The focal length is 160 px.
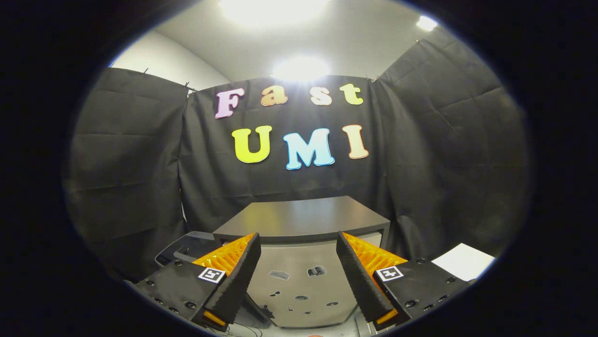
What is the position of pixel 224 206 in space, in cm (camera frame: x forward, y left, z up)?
(104.3, 55.7, -31.5)

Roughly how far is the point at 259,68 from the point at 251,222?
307.8cm

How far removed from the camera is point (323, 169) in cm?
111.3

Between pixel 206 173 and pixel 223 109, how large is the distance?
0.63 m

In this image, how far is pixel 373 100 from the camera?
3.722 ft

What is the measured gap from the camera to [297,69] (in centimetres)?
240.9

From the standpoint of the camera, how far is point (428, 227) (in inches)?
25.66

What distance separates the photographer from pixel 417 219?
2.447ft

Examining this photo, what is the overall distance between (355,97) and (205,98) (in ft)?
4.42

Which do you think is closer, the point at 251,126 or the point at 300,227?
the point at 300,227

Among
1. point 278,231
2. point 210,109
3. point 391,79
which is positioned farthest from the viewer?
point 210,109

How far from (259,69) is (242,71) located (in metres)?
0.32

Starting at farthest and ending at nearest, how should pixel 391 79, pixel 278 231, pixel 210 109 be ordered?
1. pixel 210 109
2. pixel 391 79
3. pixel 278 231

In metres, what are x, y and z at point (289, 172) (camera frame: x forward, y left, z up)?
(1.127, 0.066, -0.029)

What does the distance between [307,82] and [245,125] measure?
69.1cm

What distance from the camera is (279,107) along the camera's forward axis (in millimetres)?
1172

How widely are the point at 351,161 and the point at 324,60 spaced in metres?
2.40

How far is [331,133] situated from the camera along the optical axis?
3.718 feet

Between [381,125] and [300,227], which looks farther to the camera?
[381,125]

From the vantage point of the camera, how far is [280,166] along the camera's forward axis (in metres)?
1.14

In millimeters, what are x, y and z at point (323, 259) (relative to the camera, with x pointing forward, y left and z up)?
(253, -48, -201)

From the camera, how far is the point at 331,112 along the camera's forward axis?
1154mm

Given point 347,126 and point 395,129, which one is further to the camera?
point 347,126
